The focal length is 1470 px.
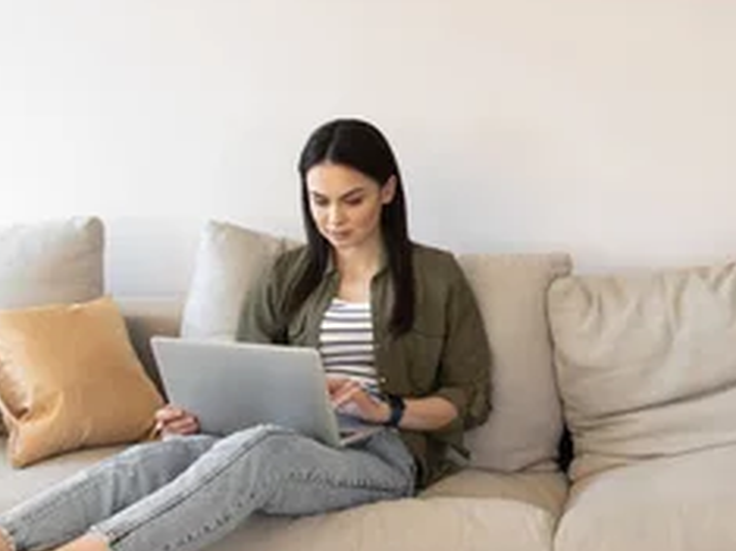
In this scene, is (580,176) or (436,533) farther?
(580,176)

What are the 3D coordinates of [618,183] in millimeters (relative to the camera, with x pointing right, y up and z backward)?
(586, 219, -3418)

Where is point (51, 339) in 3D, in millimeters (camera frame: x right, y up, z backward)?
(-635, -134, -3118)

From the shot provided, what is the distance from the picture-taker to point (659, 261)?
3442mm

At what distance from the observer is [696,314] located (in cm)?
305

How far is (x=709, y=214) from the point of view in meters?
3.40

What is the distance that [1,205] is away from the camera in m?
3.69

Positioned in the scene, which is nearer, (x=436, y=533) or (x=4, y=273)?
(x=436, y=533)

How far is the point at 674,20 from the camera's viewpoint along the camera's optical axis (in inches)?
131

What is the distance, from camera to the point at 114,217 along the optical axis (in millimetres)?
3649

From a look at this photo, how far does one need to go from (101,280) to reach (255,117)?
0.53 meters

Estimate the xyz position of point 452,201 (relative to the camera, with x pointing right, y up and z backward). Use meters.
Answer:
(0.20, 0.17, -3.48)

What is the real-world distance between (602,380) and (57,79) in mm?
1482

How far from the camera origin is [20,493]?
2887 millimetres

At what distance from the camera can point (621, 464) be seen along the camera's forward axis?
3.01m

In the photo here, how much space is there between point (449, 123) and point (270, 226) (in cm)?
50

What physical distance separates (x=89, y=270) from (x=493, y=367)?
35.9 inches

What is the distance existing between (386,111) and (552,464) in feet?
3.05

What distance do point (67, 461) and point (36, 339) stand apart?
265mm

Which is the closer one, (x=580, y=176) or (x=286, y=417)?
(x=286, y=417)

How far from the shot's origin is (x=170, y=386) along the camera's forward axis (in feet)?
9.36
